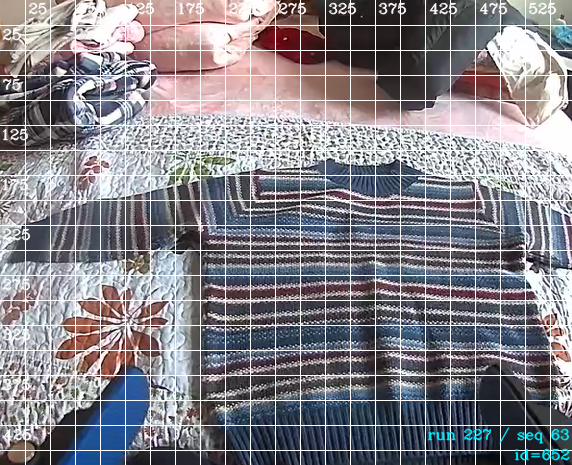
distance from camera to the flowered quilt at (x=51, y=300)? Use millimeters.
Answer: 535 millimeters
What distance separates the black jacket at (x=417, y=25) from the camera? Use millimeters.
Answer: 842 millimeters
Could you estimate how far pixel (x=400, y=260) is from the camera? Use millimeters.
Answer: 591 millimeters
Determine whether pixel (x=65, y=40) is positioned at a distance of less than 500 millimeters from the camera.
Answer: no
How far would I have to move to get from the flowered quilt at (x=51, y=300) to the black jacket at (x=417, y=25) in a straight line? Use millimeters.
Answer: 950 millimeters
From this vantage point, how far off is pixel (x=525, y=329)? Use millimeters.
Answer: 497 millimeters
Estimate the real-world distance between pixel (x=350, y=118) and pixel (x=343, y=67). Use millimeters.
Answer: 303 millimeters
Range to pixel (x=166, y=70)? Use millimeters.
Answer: 1027 millimeters
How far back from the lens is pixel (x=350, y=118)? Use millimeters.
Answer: 888 millimeters
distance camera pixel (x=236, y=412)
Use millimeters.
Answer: 429 millimeters
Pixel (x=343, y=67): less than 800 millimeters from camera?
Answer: no
